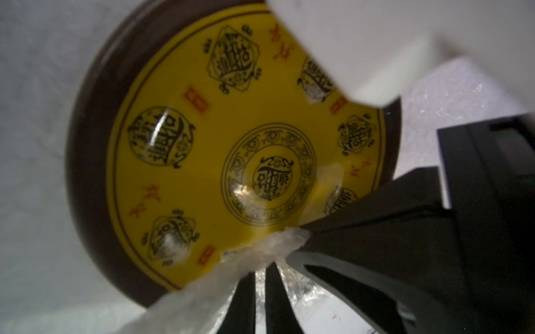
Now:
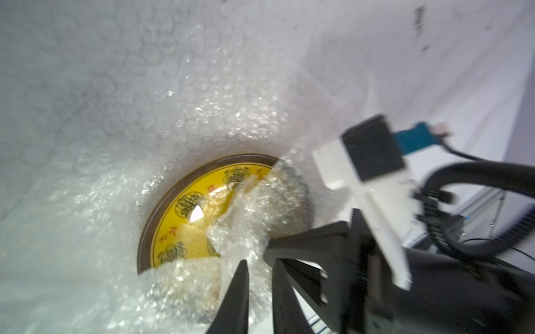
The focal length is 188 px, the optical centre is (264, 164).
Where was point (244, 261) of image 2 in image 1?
moved
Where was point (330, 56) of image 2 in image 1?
out of view
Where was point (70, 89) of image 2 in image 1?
out of view
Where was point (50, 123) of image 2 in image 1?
out of view
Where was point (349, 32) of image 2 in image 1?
out of view
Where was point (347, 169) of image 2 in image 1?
moved
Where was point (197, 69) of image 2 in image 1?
out of view
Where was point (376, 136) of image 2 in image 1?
moved
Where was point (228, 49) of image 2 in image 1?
out of view
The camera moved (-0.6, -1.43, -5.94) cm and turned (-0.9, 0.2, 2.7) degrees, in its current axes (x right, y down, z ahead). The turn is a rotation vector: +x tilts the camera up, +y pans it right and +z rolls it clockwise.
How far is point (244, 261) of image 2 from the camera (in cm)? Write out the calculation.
In image 1: it moved, so can't triangulate
Depth ≈ 9.0 cm
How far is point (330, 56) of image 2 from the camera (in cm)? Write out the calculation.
In image 1: out of view, so can't triangulate
Depth ≈ 15.7 cm
